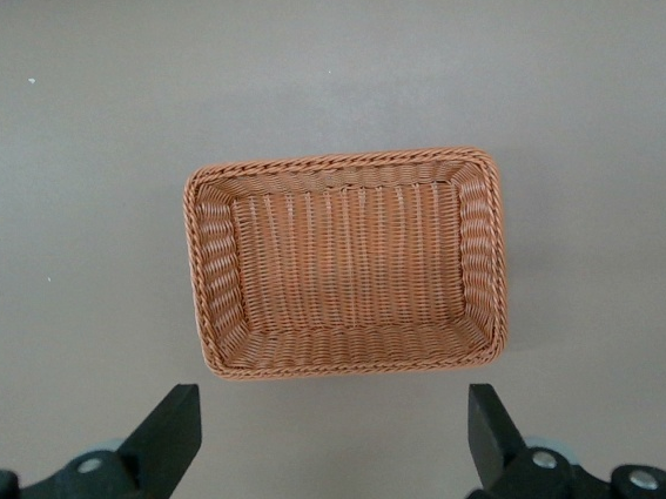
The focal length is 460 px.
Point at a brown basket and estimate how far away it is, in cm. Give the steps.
Pixel: (338, 263)
Endpoints: (192, 273), (503, 254)
Apparent size = sqrt((503 - 192)^2 + (273 - 254)^2) = 312 px
Physical size: about 33.9 cm
Distance from the camera = focal length * physical size / apparent size = 460 * 33.9 / 312 = 50.0 cm
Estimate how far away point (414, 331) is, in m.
0.548
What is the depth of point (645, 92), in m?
0.532
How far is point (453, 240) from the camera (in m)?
0.549
